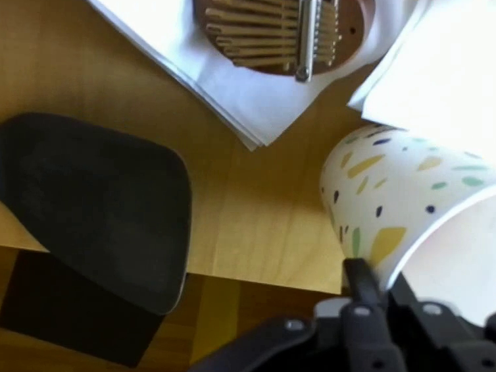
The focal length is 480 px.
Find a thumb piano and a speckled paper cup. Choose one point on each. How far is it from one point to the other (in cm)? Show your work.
Thumb piano: pixel (250, 37), depth ≈ 19.4 cm
Speckled paper cup: pixel (371, 182), depth ≈ 19.0 cm
Offset across the image ≈ 7.6 cm
Depth offset = 19.4 − 19.0 = 0.4 cm
Total distance = √(offset across the image² + depth offset²) = √(7.6² + 0.4²) = 7.6 cm
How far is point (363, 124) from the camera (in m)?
0.245
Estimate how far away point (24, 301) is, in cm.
127.7
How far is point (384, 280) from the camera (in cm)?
15.1
